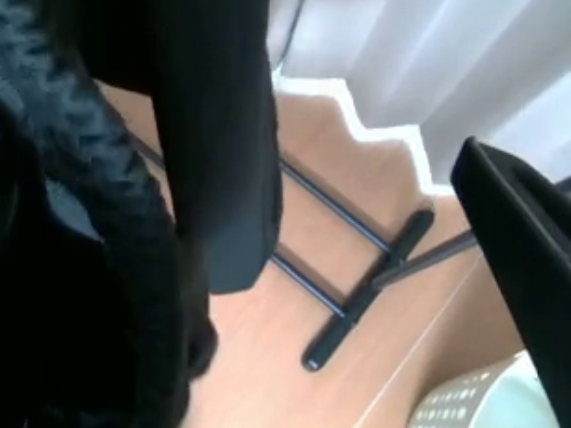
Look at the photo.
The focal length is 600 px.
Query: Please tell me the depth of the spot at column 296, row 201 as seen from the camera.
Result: The z-distance from the camera to the spot at column 296, row 201 is 4.2 ft.
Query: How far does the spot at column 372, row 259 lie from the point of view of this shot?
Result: The range from the camera to the spot at column 372, row 259 is 4.2 ft.
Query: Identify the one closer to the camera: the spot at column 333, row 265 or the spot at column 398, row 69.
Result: Of the spot at column 333, row 265 and the spot at column 398, row 69, the camera is closer to the spot at column 398, row 69.
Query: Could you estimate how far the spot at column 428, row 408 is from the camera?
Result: The spot at column 428, row 408 sits 3.8 ft from the camera.
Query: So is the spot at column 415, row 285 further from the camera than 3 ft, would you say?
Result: yes
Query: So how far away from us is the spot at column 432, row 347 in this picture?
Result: From the lens, the spot at column 432, row 347 is about 4.1 ft away.
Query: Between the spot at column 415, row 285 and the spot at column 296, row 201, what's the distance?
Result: The spot at column 415, row 285 and the spot at column 296, row 201 are 1.0 ft apart.
